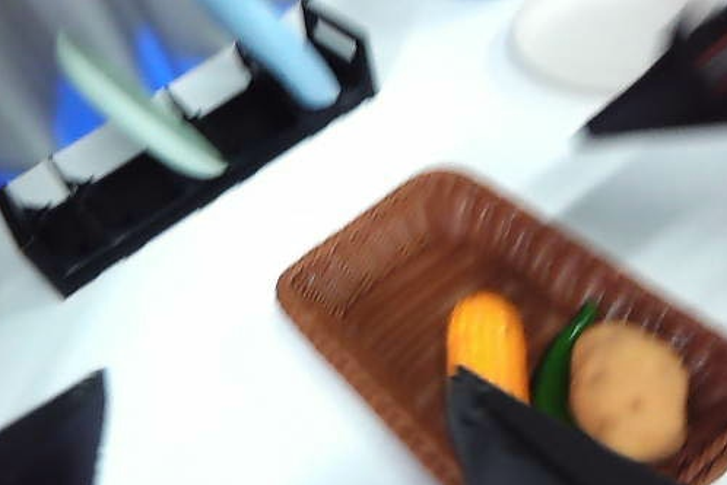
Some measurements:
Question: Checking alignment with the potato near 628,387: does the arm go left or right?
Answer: right

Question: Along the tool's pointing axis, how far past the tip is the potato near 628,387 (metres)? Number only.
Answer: 0.234

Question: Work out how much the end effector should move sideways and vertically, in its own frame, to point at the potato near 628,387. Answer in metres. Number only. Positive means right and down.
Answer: [0.211, 0.143]

